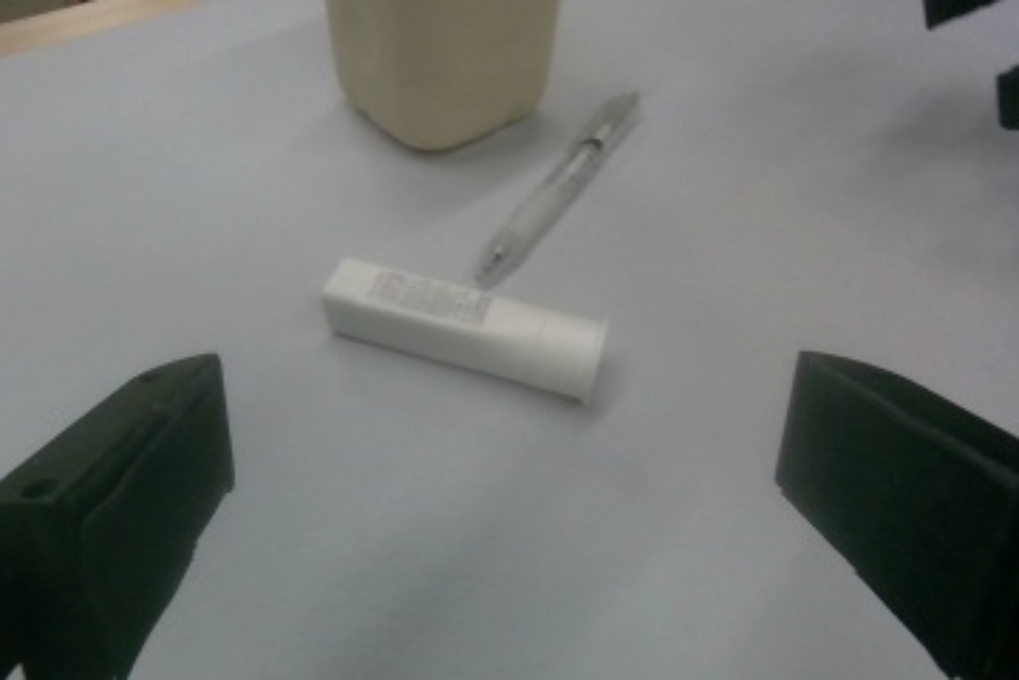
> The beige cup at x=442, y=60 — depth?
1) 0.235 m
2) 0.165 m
1)
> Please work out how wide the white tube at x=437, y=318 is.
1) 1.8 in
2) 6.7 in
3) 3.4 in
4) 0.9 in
4)
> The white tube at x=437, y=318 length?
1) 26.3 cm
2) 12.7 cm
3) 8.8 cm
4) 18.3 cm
3)
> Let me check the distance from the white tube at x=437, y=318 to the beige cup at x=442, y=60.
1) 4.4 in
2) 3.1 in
1)
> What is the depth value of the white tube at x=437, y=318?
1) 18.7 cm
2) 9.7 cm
1)
